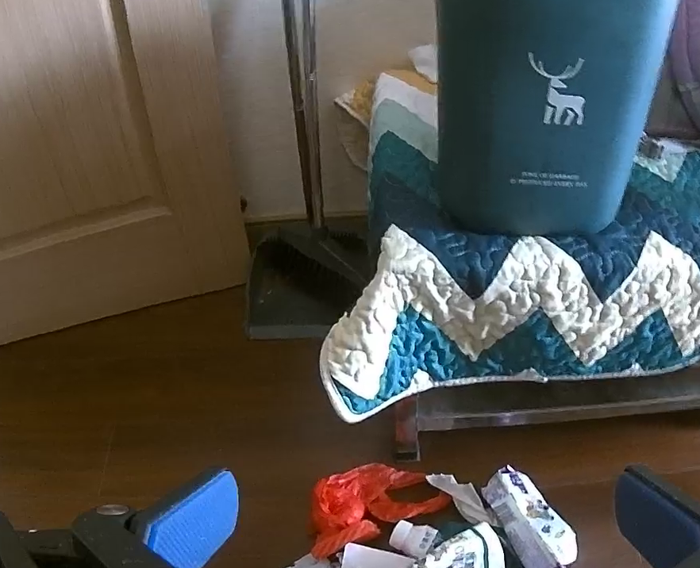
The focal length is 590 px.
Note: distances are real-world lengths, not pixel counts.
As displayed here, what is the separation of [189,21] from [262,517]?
2.385ft

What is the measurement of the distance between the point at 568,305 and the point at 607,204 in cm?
11.6

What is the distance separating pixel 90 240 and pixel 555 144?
31.60 inches

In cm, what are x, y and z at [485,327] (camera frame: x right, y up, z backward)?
(14.7, -4.7, -63.3)

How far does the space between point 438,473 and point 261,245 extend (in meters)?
0.54

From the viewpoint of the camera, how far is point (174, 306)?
3.706 feet

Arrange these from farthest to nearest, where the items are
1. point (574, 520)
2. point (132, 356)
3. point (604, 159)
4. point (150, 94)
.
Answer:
point (132, 356), point (150, 94), point (574, 520), point (604, 159)

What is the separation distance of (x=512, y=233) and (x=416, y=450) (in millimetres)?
385

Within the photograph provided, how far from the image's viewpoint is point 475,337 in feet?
2.13

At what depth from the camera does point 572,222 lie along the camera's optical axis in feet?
1.92

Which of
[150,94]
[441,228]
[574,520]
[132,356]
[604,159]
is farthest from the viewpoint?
[132,356]

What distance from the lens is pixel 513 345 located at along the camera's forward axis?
2.126ft

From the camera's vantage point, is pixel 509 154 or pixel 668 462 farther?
pixel 668 462

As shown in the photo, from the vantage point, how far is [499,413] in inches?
31.06

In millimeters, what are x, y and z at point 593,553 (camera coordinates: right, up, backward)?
(331, -374, -713)

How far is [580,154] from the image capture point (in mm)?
523

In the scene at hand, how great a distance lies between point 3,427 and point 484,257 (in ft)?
2.96

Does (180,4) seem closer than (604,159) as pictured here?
No

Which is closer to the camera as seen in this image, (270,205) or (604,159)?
(604,159)

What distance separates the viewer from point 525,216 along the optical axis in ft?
1.92

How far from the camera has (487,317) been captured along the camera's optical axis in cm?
62.0

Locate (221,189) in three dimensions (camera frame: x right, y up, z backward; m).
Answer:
(-0.225, 0.164, -1.005)

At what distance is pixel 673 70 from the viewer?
71.0 cm
